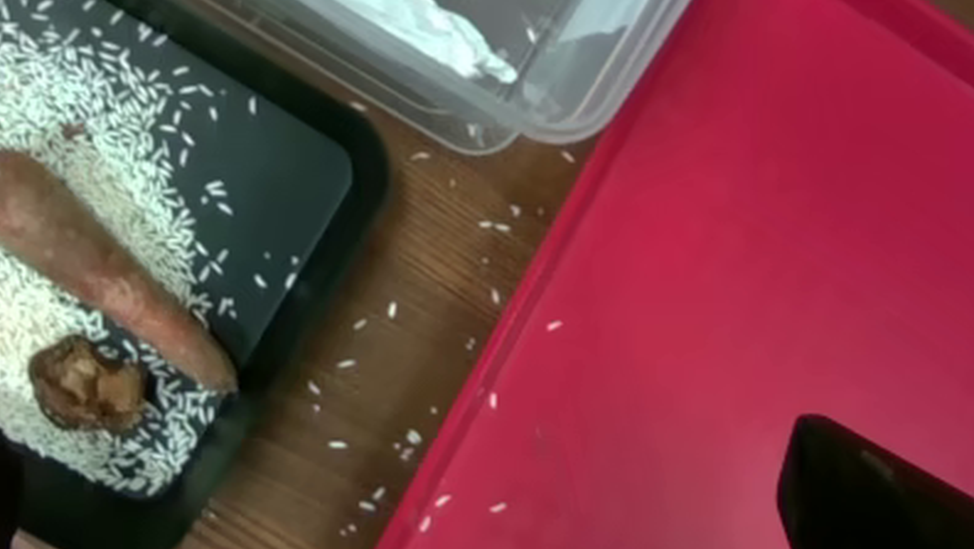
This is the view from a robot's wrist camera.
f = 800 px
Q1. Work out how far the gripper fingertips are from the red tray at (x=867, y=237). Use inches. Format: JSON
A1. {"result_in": 13.6}

